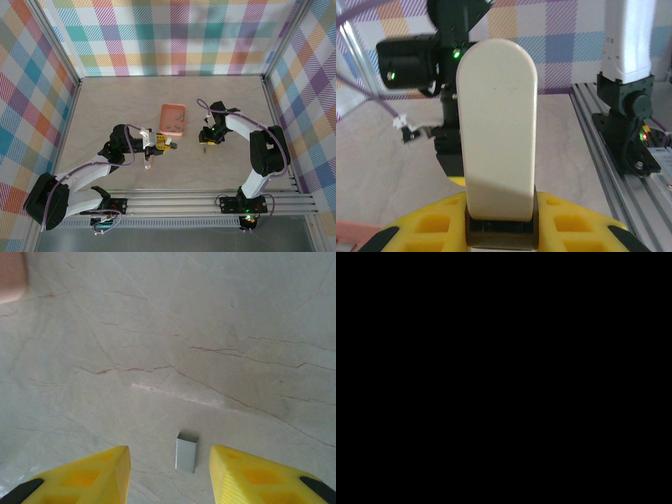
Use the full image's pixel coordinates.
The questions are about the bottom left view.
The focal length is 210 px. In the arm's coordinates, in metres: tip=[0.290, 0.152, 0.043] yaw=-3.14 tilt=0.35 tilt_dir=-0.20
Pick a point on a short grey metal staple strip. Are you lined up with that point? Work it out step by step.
Short grey metal staple strip: pixel (186, 453)
Going straight down, the gripper lands at: (187, 417)
Gap right in the picture ≈ 0.000 m
Gap up in the picture ≈ -0.028 m
Picture right, in the arm's axes = (cos(yaw), sin(yaw)) = (cos(-3.14), sin(-3.14)) = (-1.000, -0.002)
Picture up, in the arm's axes = (-sin(yaw), cos(yaw)) = (0.002, -1.000)
Move = gap right × picture right + gap up × picture up = 0.000 × (-1.000, -0.002) + (-0.028) × (0.002, -1.000) = (0.000, 0.028) m
Target = tip + move = (0.290, 0.152) + (0.000, 0.028) = (0.290, 0.180) m
Length of the move = √(0.000² + 0.028²) = 0.028 m
Lined up (within 0.02 m)? 0.028 ≥ 0.02, so no
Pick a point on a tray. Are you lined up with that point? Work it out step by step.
Tray: pixel (10, 275)
Going straight down, the gripper lands at: (187, 417)
Gap right in the picture ≈ -0.097 m
Gap up in the picture ≈ 0.078 m
Picture right, in the arm's axes = (cos(yaw), sin(yaw)) = (cos(-3.14), sin(-3.14)) = (-1.000, -0.002)
Picture up, in the arm's axes = (-sin(yaw), cos(yaw)) = (0.002, -1.000)
Move = gap right × picture right + gap up × picture up = -0.097 × (-1.000, -0.002) + 0.078 × (0.002, -1.000) = (0.097, -0.078) m
Target = tip + move = (0.290, 0.152) + (0.097, -0.078) = (0.387, 0.074) m
Length of the move = √(0.097² + (-0.078)²) = 0.124 m
Lined up (within 0.02 m)? 0.124 ≥ 0.02, so no
